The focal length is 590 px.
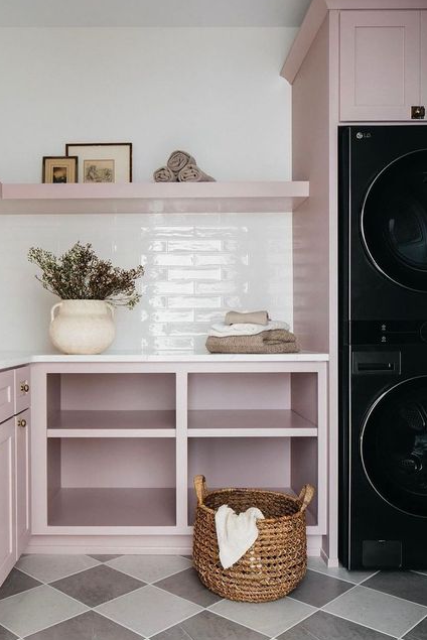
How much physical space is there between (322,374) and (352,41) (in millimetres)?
1332

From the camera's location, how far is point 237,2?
2.85 m

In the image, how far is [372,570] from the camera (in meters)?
2.34

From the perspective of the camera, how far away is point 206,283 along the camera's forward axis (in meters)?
3.11

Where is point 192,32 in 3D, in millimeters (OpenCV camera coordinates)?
(-108, -1504, 3128)

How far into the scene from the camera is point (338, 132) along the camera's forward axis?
7.82 ft

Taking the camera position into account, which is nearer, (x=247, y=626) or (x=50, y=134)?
(x=247, y=626)

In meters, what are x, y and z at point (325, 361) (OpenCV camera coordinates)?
(0.46, 0.17, 2.41)

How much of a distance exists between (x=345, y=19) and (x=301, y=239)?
96 cm

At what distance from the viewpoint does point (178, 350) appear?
10.1 ft

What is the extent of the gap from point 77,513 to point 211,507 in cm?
63

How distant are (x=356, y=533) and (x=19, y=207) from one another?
2135 mm

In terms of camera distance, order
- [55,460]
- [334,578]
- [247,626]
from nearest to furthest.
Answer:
[247,626], [334,578], [55,460]

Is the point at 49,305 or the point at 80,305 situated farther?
the point at 49,305

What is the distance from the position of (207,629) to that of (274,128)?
7.84ft

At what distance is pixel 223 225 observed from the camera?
3.12 metres

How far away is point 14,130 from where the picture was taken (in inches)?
122

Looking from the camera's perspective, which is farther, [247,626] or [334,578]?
[334,578]

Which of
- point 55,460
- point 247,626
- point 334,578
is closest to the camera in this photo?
point 247,626

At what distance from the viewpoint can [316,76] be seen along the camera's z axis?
8.54 feet

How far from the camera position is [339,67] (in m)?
2.37

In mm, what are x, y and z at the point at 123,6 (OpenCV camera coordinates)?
(-437, -1516, 2890)

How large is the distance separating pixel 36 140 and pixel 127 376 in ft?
4.32
